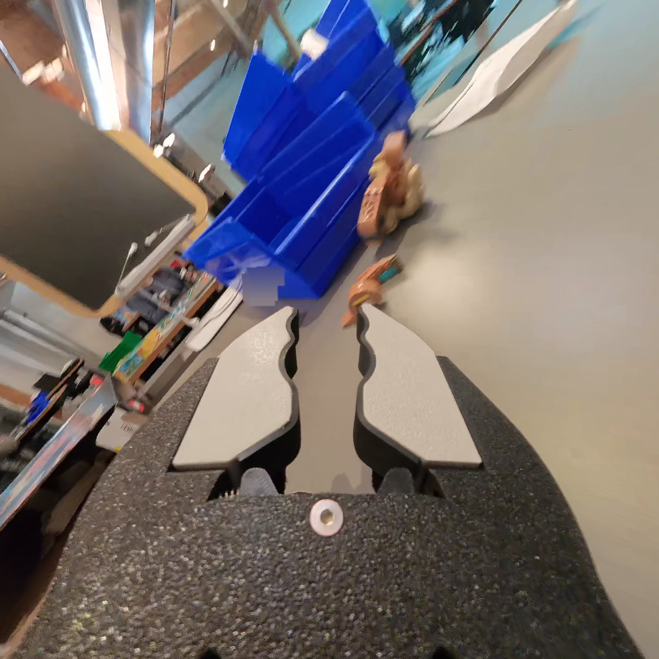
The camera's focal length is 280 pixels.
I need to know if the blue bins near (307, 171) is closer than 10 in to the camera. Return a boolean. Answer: False
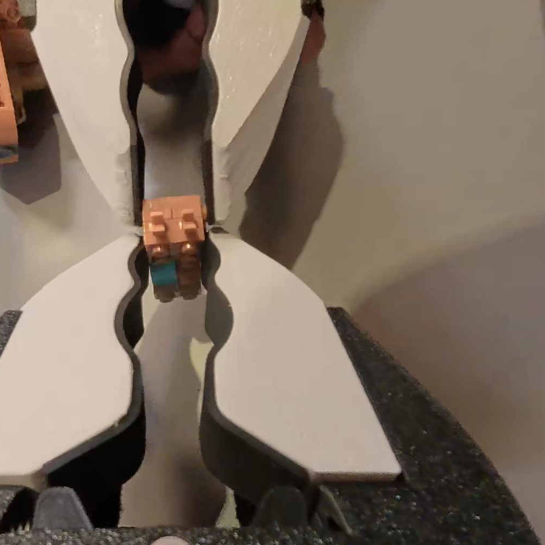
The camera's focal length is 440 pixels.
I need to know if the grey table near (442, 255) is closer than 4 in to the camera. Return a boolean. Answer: False
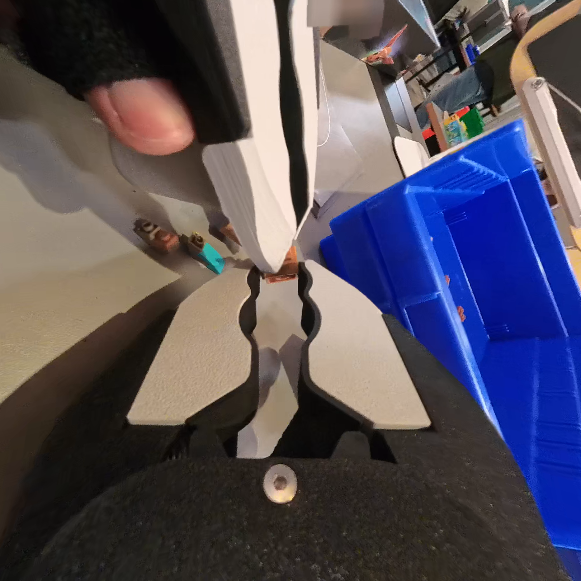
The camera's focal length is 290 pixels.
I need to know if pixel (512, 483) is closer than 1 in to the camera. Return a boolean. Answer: False
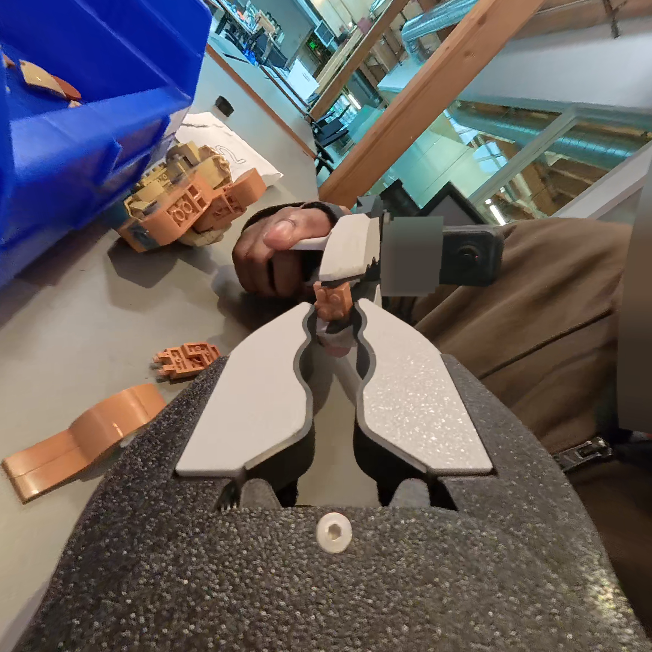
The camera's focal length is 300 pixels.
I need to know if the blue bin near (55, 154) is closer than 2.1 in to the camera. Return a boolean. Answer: False
